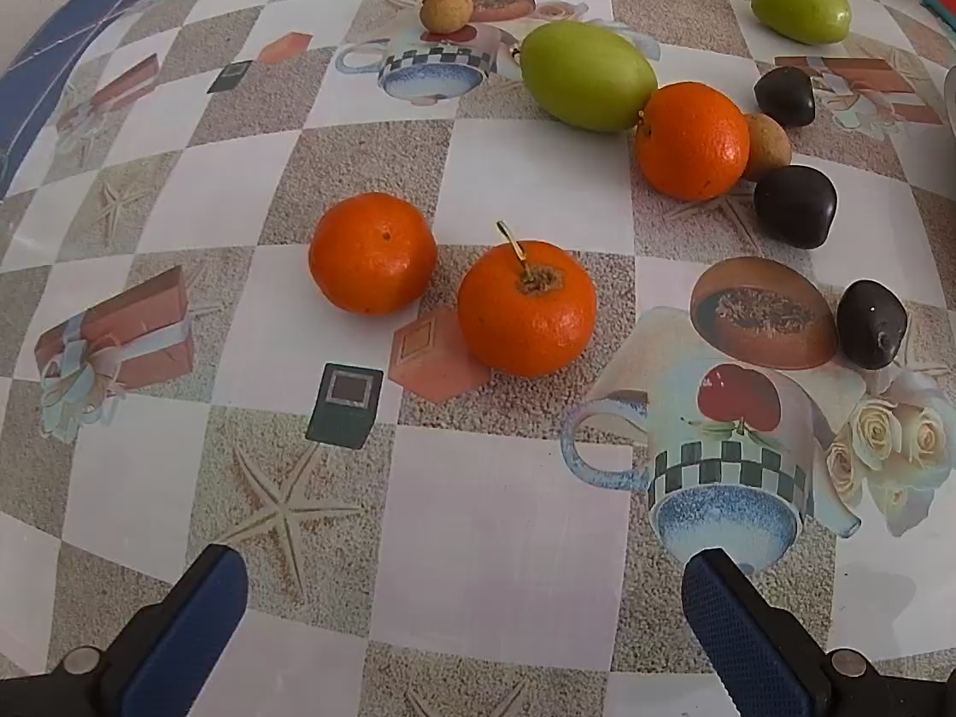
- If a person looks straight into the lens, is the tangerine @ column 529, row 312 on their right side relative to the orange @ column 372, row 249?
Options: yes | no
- no
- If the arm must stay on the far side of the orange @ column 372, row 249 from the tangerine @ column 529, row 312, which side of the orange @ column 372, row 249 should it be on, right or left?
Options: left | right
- left
